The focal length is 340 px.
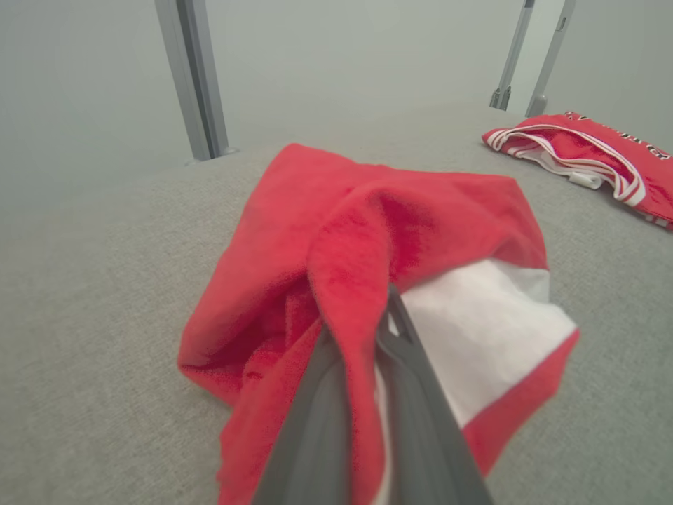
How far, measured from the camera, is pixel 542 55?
992mm

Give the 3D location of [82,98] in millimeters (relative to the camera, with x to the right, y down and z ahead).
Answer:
(-336, -204, 486)

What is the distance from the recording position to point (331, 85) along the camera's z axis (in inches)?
28.71

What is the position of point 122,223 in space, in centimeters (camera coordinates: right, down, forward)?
(-14.9, -2.0, 25.5)

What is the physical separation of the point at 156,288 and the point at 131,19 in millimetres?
463

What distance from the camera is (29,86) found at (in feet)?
1.461

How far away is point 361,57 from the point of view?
0.739 meters

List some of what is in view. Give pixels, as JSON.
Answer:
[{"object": "garment", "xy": [409, 210]}]

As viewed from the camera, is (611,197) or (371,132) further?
(371,132)

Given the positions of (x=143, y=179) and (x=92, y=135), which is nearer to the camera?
(x=143, y=179)

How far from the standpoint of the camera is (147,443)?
0.137 meters

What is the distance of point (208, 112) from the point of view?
613 mm

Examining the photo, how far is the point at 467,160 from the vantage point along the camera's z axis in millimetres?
350

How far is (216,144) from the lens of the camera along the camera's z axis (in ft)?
2.143

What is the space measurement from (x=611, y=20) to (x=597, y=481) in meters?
1.119

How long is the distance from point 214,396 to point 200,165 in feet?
0.793

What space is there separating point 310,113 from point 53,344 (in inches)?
26.03

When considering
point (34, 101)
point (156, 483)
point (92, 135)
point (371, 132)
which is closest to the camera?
point (156, 483)
